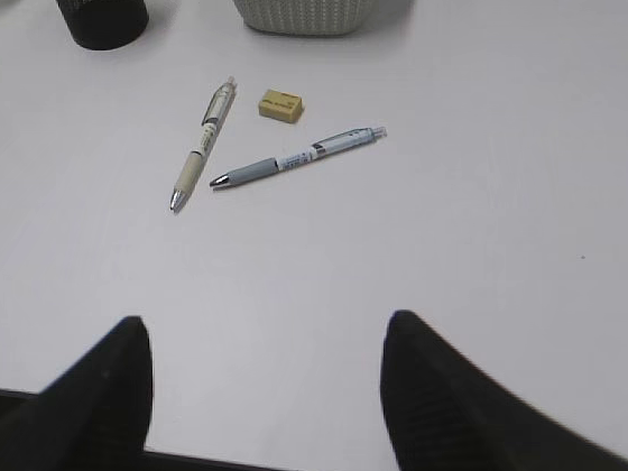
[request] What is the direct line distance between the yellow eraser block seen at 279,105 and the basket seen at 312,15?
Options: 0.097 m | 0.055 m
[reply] 0.097 m
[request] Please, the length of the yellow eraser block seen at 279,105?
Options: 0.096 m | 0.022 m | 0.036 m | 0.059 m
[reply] 0.036 m
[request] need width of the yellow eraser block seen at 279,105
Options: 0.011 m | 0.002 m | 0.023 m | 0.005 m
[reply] 0.023 m
